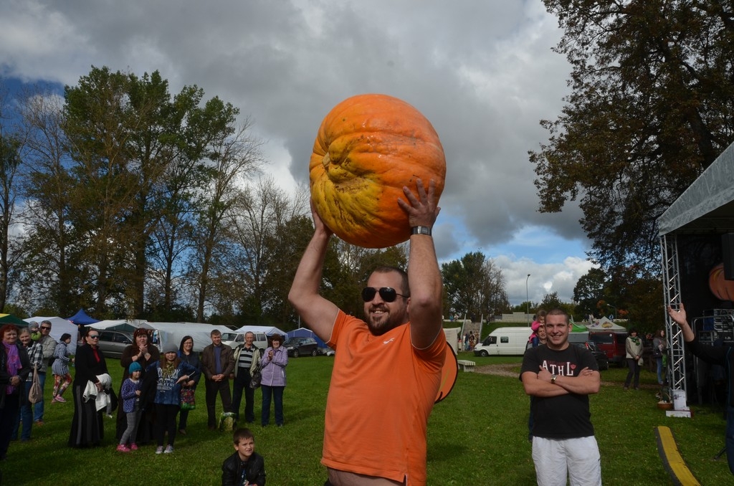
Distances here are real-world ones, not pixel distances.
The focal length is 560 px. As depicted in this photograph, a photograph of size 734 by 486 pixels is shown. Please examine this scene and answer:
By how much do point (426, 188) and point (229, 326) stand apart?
139ft

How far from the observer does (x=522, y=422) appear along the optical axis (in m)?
11.8

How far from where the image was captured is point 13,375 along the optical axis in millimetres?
8047

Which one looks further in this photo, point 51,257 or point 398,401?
point 51,257

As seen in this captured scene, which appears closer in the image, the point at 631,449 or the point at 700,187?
the point at 631,449

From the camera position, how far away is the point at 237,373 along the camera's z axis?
456 inches

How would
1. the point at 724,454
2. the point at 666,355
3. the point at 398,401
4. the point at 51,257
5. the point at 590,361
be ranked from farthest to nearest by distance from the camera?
the point at 51,257, the point at 666,355, the point at 724,454, the point at 590,361, the point at 398,401

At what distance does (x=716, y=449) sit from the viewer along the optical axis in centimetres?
912

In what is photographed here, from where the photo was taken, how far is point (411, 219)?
8.09 ft

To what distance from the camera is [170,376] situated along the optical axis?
922 centimetres

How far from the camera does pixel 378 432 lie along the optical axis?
2.37 meters

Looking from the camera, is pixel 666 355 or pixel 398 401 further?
pixel 666 355

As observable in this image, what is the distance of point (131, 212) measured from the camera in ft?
107

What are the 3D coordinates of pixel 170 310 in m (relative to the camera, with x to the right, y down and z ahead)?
(-12.88, 4.40, 36.62)

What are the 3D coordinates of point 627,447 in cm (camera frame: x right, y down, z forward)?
(433, 340, 927)

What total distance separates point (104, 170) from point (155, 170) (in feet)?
9.82

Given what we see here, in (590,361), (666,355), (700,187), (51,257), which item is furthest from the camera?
(51,257)

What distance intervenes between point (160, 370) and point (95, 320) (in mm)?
23556

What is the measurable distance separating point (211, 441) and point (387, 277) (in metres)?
8.37

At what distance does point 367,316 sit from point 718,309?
43.3 feet

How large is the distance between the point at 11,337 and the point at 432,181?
840cm

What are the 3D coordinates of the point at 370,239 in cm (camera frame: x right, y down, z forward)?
(2, -2, 263)

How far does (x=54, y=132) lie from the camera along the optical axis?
1137 inches
